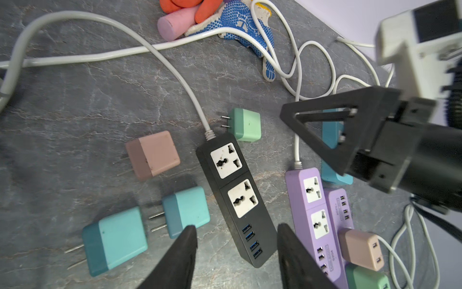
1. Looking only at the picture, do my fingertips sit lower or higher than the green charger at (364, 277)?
The fingertips are higher in the picture.
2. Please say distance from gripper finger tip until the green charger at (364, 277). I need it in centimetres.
It's 27.0 centimetres.
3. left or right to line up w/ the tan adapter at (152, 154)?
Confirmed: left.
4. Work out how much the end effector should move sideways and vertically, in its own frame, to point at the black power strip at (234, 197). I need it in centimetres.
It's 0.3 centimetres to the right and 6.0 centimetres down in the gripper's frame.
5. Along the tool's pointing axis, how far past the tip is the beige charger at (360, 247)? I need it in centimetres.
8.3 centimetres in the pointing direction.
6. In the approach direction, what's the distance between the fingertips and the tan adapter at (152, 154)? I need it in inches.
About 3.6 inches along the axis.
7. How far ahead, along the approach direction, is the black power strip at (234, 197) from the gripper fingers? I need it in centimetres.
9.0 centimetres along the approach axis.
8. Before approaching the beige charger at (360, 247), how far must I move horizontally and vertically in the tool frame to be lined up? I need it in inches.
The sideways and vertical offset from the gripper's axis to the beige charger at (360, 247) is 7.3 inches to the right and 5.8 inches down.
